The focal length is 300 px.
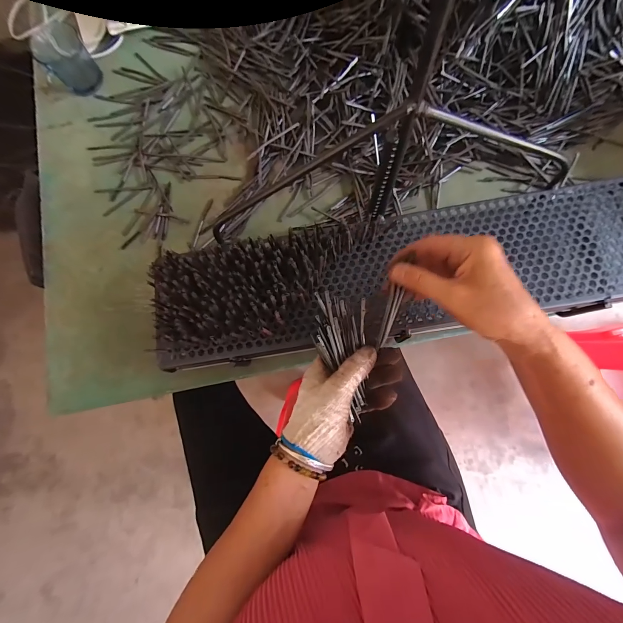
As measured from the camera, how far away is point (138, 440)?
3.325ft

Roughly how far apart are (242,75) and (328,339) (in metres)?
0.488

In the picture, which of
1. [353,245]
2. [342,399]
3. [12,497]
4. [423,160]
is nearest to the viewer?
[342,399]

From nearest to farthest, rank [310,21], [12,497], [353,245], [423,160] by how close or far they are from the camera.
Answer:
[353,245], [423,160], [310,21], [12,497]

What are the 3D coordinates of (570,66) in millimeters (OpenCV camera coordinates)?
(372, -352, 430)

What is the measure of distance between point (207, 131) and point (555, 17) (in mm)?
520

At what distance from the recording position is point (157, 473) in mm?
1026

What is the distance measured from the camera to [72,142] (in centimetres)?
51.1

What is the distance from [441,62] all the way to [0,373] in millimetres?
1599

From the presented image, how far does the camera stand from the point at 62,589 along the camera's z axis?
94.3 centimetres

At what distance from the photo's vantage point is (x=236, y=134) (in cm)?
49.6

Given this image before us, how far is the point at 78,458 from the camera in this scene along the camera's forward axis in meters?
1.042

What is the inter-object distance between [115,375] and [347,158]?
47.3cm

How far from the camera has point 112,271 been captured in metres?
0.467

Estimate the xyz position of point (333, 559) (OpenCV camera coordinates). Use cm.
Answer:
(1.7, 19.8, 23.9)

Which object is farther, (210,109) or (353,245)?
(210,109)

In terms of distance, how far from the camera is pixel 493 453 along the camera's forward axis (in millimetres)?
949

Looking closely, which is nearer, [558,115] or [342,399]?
[342,399]

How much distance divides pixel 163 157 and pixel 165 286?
28.3cm

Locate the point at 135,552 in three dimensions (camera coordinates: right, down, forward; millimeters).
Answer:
(-578, 790, 983)

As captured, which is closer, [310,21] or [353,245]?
[353,245]

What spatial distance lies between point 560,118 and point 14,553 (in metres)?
1.847

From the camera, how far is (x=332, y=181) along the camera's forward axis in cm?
46.8
